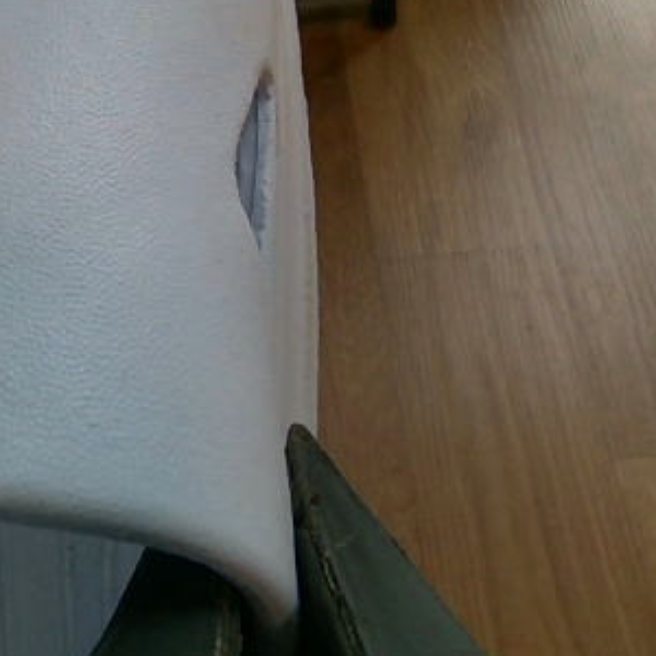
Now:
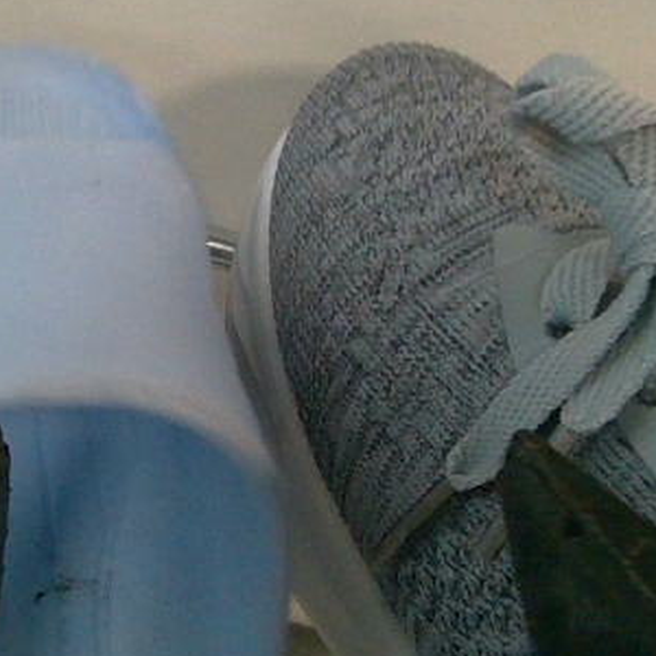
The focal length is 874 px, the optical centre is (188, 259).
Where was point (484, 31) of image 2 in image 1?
out of view
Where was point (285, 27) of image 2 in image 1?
out of view
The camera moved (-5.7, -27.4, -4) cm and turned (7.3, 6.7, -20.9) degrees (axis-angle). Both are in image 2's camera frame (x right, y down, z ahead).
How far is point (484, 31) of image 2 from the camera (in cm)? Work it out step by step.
Match in image 1: out of view, so can't triangulate
Estimated depth ≈ 23.6 cm
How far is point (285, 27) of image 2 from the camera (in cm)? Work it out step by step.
Match in image 1: out of view, so can't triangulate
Estimated depth ≈ 24.5 cm
